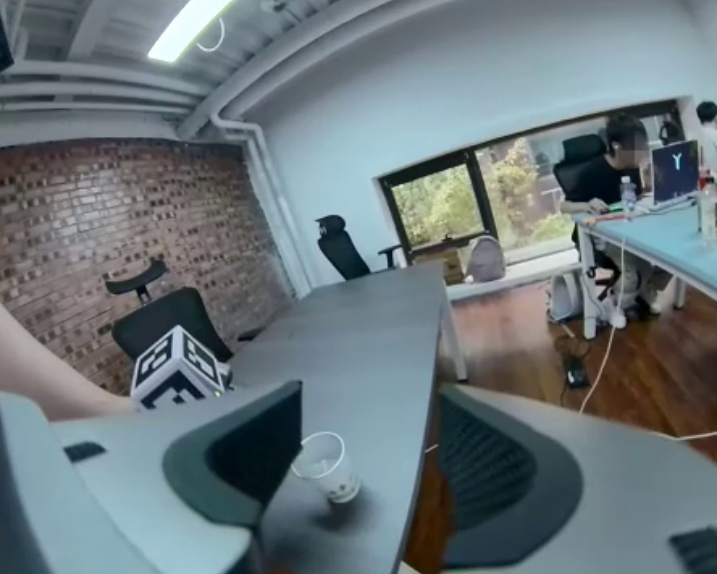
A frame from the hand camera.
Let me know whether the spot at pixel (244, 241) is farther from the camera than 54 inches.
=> yes
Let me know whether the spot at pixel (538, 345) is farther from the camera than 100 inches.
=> no
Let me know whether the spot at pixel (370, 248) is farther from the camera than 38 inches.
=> yes
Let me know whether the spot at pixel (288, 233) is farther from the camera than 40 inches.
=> yes
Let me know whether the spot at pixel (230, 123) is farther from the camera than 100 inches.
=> no
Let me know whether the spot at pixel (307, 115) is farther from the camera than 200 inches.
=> no
